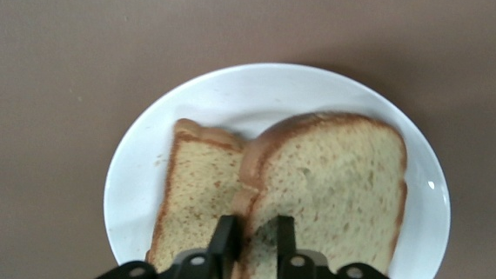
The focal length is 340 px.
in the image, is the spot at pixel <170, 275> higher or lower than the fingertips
Lower.
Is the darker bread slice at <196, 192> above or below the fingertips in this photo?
Above.
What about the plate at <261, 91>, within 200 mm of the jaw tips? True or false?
True.
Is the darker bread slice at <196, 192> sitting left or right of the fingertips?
left
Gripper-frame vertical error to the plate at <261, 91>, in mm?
69 up
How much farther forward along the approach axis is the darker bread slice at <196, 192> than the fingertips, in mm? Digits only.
46
